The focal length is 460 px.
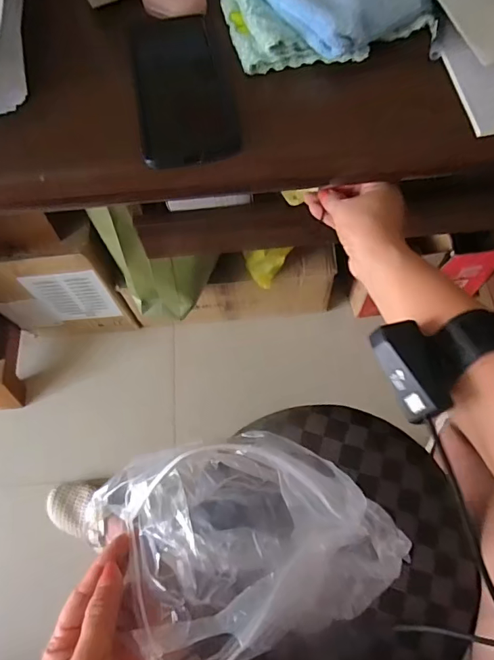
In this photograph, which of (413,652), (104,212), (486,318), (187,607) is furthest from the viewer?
(104,212)

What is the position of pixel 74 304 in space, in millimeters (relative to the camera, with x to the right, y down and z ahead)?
(-367, -54, 971)

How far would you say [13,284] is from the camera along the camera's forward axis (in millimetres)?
880

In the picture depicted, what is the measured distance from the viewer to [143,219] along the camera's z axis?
504 millimetres

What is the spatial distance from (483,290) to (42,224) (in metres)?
0.947

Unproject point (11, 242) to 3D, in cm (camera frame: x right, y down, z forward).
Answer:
(-41.5, -15.4, 80.2)

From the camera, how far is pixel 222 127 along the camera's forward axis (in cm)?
39.8

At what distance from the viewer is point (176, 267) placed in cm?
81.5

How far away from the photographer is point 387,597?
48.5 centimetres

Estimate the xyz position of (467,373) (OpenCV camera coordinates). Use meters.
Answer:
(0.153, 0.030, 0.317)

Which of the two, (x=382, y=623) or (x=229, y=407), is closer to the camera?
(x=382, y=623)

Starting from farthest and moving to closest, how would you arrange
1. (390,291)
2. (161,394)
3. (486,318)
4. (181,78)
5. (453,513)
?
1. (161,394)
2. (453,513)
3. (181,78)
4. (390,291)
5. (486,318)

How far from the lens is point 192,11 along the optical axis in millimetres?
438

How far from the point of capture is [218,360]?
3.785 ft

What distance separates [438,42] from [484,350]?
0.285 m

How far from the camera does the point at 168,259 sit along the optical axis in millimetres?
797

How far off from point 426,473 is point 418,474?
0.010 metres

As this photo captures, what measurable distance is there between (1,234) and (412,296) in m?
0.711

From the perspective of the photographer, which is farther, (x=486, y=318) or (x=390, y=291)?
(x=390, y=291)

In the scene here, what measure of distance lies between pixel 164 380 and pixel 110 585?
31.73 inches

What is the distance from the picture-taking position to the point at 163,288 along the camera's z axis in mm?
856

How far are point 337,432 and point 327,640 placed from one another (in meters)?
0.215

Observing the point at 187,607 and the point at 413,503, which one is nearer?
the point at 187,607
